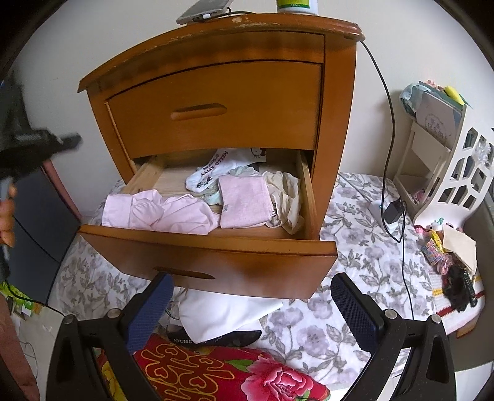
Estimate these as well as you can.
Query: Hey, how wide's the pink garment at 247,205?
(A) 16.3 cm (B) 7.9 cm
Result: (B)
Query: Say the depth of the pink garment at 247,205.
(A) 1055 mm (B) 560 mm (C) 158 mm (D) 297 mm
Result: (D)
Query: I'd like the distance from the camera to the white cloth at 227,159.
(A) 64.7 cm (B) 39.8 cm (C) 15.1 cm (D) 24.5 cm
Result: (B)
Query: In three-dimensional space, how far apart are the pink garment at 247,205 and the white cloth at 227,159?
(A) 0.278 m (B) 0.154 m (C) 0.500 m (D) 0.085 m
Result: (B)
